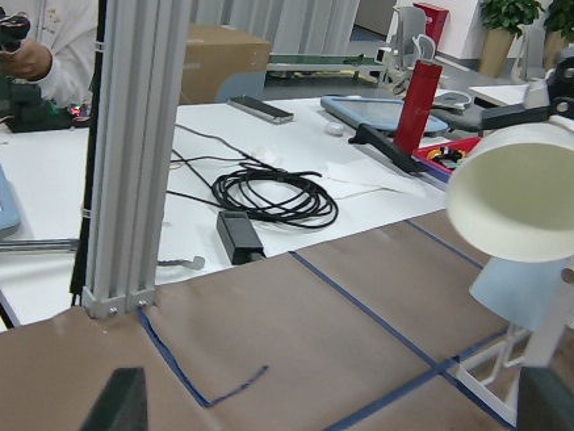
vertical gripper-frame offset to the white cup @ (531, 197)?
Up by 10 millimeters
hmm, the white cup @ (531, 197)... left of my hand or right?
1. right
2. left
1
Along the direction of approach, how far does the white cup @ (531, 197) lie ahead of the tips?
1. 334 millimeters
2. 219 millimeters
2
